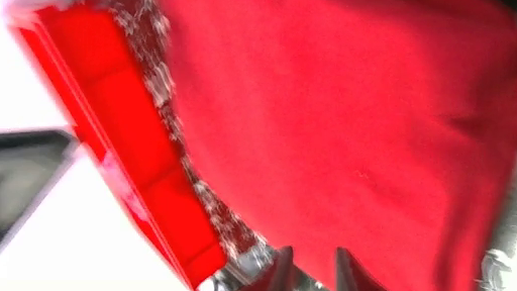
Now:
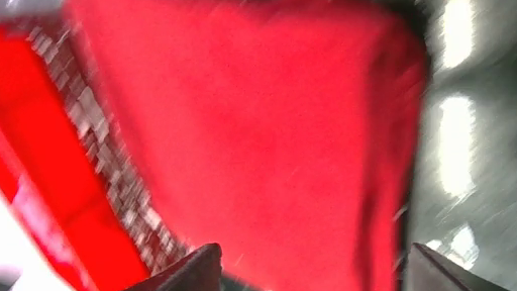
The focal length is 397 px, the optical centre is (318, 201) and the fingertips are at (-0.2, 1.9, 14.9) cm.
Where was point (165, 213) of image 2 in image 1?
[228, 191]
